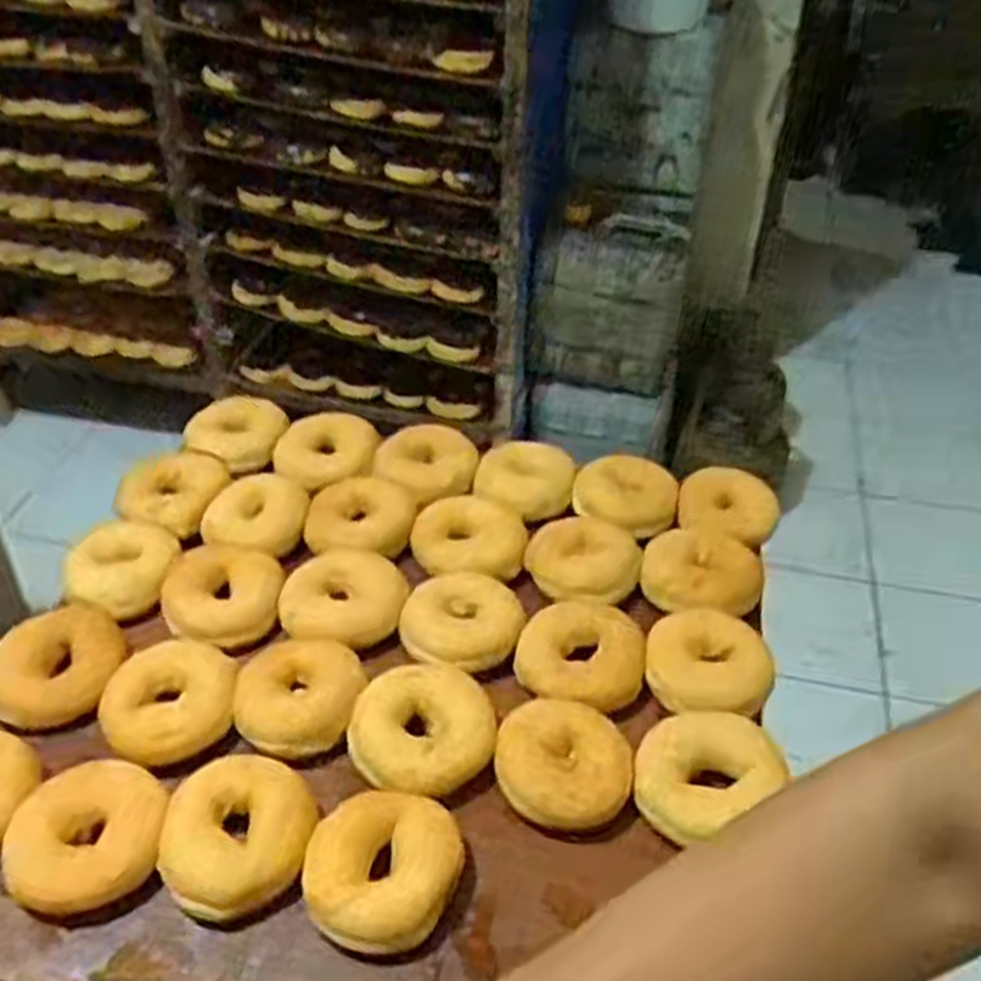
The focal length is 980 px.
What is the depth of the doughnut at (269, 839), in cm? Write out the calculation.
Edge pixels: (238, 753), (237, 919)
Actual span ≈ 10.4 cm
Span in pixels = √((238 − 237)² + (919 − 753)²) = 166 px
Distance = focal length × actual span ÷ span in pixels = 980 × 10.4 ÷ 166 = 61.4 cm
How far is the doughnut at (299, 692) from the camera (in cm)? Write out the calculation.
Edge pixels: (235, 684), (366, 684)
Actual span ≈ 9.4 cm
Span in pixels = 366 − 235 = 131 px
Distance = focal length × actual span ÷ span in pixels = 980 × 9.4 ÷ 131 = 70.3 cm
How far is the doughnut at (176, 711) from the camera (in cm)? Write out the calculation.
Edge pixels: (97, 710), (233, 710)
Actual span ≈ 9.7 cm
Span in pixels = 233 − 97 = 136 px
Distance = focal length × actual span ÷ span in pixels = 980 × 9.7 ÷ 136 = 69.9 cm
